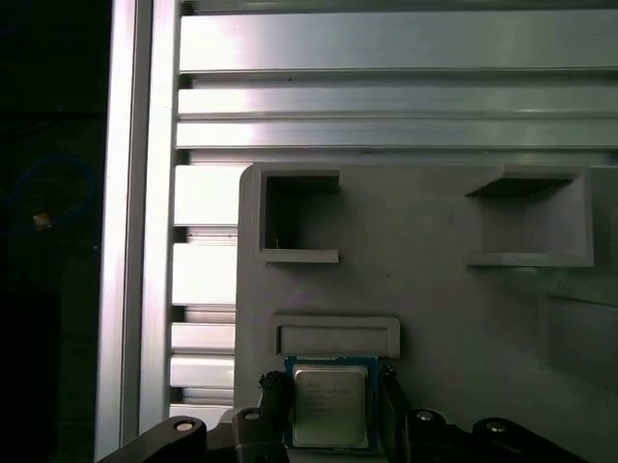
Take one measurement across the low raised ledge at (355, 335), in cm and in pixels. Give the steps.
Real size ≈ 5.6 cm
Edge pixels: (274, 335), (400, 336)
Apparent size = √((400 − 274)² + (336 − 335)²) = 126 px
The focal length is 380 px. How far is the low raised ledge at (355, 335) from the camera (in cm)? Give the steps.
Depth = focal length × real size / apparent size = 380 × 5.6 / 126 = 16.9 cm
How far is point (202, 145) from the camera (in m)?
0.20
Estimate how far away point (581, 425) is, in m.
0.17
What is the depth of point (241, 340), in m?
0.18
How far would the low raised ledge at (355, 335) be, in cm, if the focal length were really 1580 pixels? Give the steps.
Depth = focal length × real size / apparent size = 1580 × 5.6 / 126 = 70.2 cm
